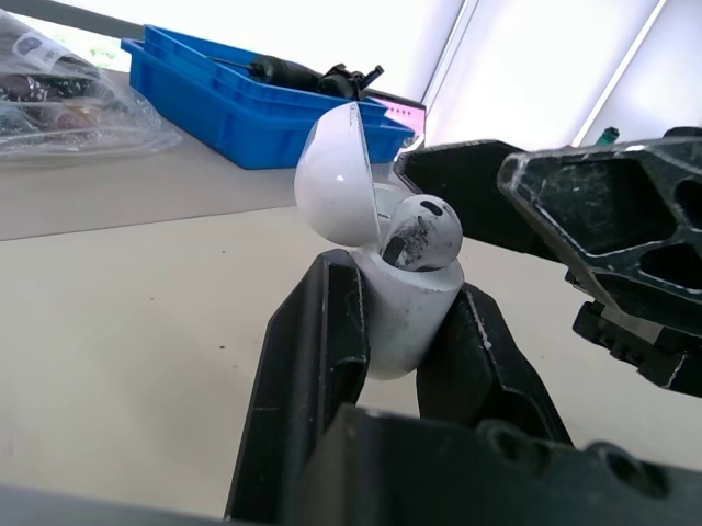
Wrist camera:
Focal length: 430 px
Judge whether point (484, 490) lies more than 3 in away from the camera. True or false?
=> False
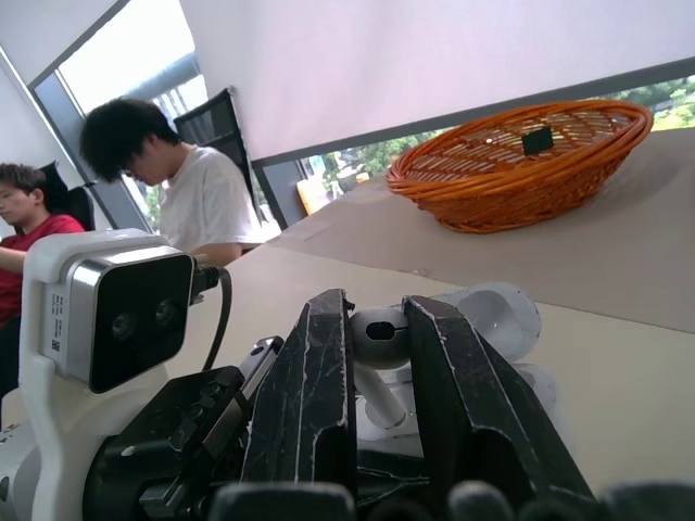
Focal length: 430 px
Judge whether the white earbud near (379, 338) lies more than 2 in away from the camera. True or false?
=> True
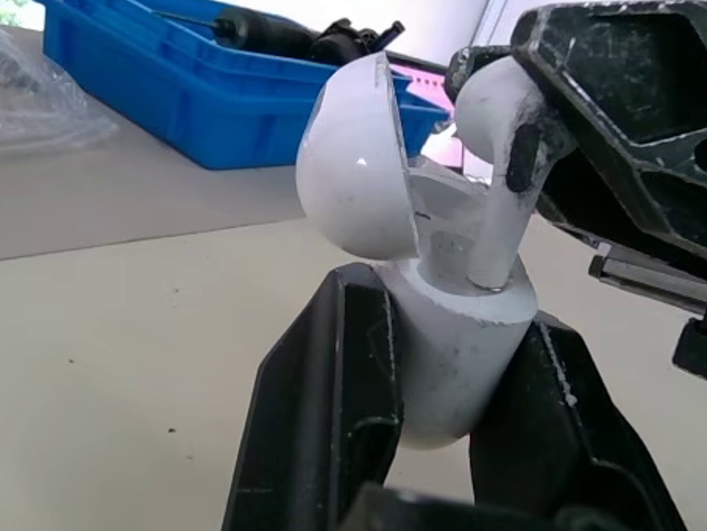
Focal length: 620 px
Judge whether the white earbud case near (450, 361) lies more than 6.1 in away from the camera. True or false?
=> False
